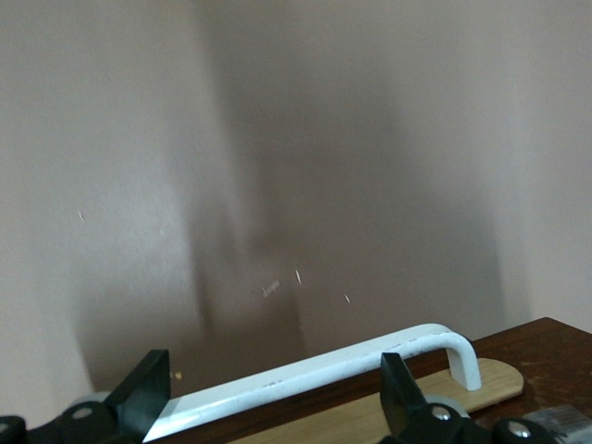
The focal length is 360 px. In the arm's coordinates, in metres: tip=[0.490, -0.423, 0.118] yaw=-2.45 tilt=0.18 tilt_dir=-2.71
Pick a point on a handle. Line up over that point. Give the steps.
Handle: pixel (333, 370)
Where the gripper would land: (276, 361)
Offset right in the picture ≈ 0.024 m
Offset up in the picture ≈ -0.001 m
Picture right, in the arm's axes = (cos(yaw), sin(yaw)) = (cos(-2.45), sin(-2.45)) = (-0.770, -0.638)
Picture up, in the arm's axes = (-sin(yaw), cos(yaw)) = (0.638, -0.770)
Move = offset right · picture right + offset up · picture up = 0.024 · (-0.770, -0.638) + (-0.001) · (0.638, -0.770) = (-0.019, -0.015) m
Target = tip + move = (0.490, -0.423) + (-0.019, -0.015) = (0.471, -0.438) m
Length of the move = √((-0.019)² + (-0.015)²) = 0.024 m
Lined up before moving (within 0.02 m)? 0.024 ≥ 0.02, so no
